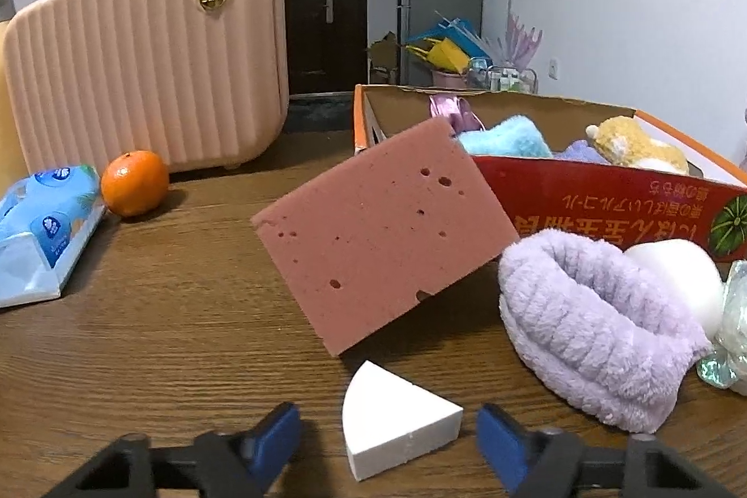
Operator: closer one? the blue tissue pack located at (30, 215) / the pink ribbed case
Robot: the blue tissue pack
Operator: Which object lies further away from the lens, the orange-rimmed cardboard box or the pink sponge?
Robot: the orange-rimmed cardboard box
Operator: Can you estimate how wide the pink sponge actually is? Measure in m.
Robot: 0.068 m
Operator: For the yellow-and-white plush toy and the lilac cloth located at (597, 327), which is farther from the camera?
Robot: the yellow-and-white plush toy
